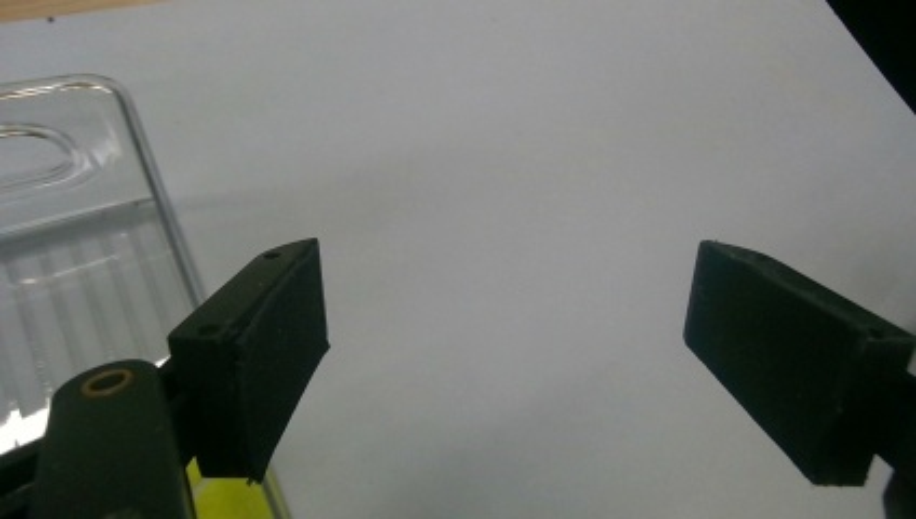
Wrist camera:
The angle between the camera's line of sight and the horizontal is 64°.
